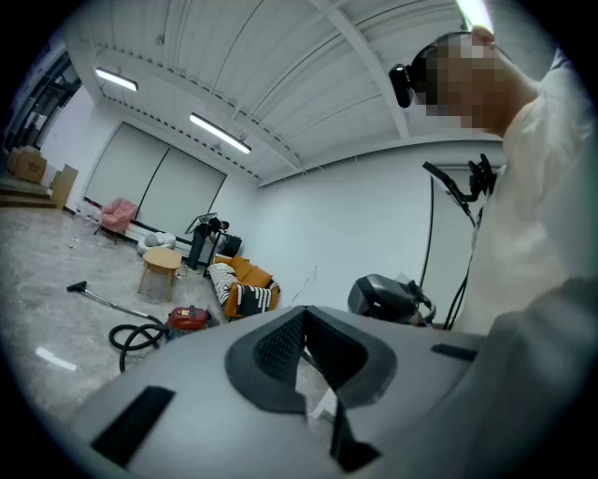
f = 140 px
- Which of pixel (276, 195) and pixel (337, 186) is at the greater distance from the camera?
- pixel (276, 195)
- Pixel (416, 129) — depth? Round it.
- 1.2 meters
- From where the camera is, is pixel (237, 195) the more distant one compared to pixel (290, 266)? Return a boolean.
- true
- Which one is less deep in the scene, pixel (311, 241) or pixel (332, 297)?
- pixel (332, 297)
